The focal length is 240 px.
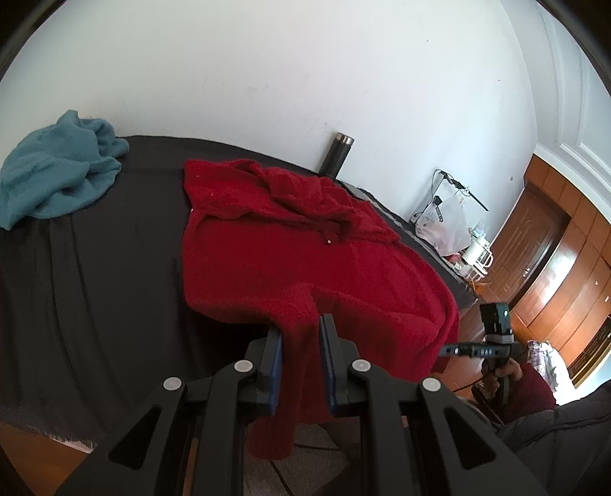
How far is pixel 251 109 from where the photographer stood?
0.59m

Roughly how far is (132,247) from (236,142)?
56.5 cm

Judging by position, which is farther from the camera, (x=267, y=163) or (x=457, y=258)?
(x=457, y=258)

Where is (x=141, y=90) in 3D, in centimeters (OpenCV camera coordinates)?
(-42.3, -44.9, 38.6)

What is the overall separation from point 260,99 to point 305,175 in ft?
0.97

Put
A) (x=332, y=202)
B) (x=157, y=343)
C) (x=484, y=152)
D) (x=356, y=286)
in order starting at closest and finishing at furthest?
1. (x=157, y=343)
2. (x=356, y=286)
3. (x=332, y=202)
4. (x=484, y=152)

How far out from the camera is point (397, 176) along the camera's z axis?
104.1 centimetres

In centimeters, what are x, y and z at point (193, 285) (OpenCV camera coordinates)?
(-9.9, 2.3, 19.8)

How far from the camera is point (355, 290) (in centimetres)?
31.2

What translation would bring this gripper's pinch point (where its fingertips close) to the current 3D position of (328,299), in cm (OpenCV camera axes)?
(2.0, -0.7, 3.2)

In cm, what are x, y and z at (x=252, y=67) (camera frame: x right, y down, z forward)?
(-13.8, -54.7, 48.7)

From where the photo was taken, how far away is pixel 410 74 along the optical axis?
0.65 m

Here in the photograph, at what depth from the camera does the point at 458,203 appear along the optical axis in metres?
1.02

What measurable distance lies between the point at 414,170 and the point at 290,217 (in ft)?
3.31

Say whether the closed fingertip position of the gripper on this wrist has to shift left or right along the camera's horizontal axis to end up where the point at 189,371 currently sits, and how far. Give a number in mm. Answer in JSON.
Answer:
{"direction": "left", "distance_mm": 78}

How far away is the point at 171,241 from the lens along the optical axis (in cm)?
23.5

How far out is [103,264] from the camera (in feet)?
0.54

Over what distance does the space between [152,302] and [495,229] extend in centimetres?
393.9

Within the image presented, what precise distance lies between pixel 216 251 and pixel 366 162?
0.86 metres

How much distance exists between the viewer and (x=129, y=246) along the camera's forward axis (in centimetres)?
19.9

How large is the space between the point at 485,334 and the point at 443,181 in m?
1.07

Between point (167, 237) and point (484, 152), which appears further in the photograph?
point (484, 152)

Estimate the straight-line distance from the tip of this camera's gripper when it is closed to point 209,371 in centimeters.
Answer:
8.2

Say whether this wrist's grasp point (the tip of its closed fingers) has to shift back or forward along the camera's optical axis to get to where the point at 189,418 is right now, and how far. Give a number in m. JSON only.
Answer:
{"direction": "back", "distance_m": 0.073}

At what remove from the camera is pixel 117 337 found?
0.416ft

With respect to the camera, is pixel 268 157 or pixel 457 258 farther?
pixel 457 258

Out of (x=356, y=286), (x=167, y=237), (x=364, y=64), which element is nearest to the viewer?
(x=167, y=237)
